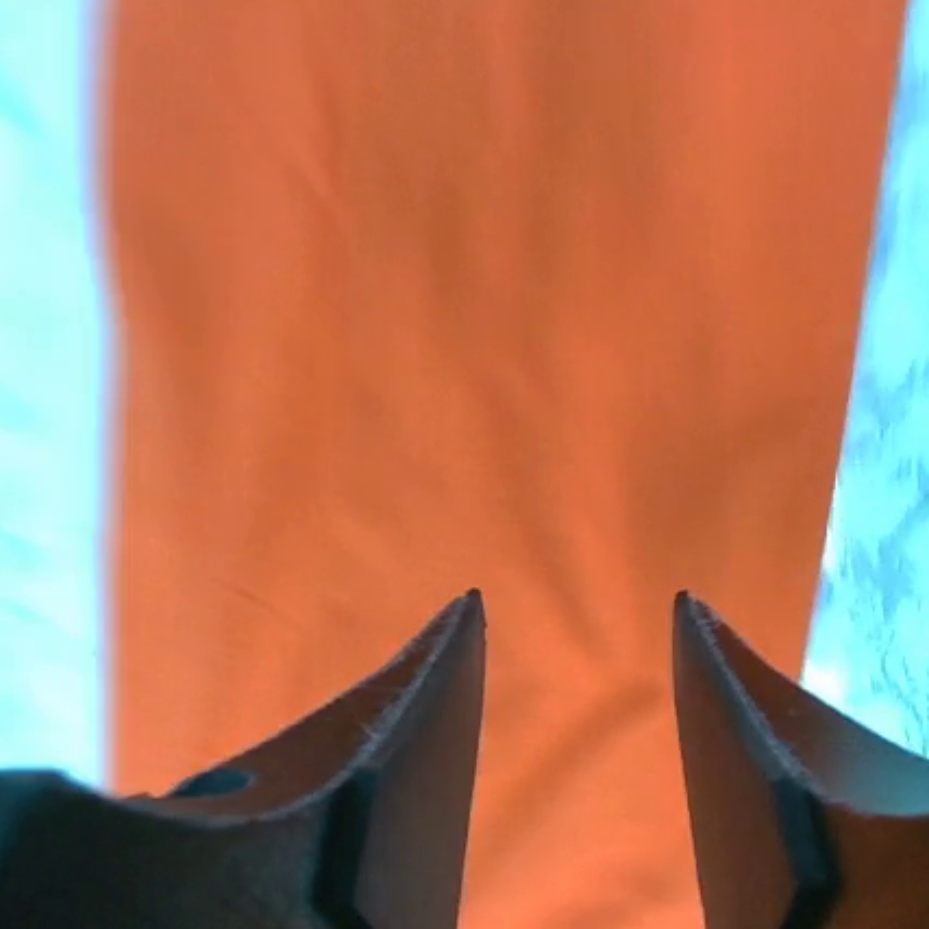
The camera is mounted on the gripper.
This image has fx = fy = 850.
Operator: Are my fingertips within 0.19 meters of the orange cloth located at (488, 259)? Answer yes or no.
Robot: Yes
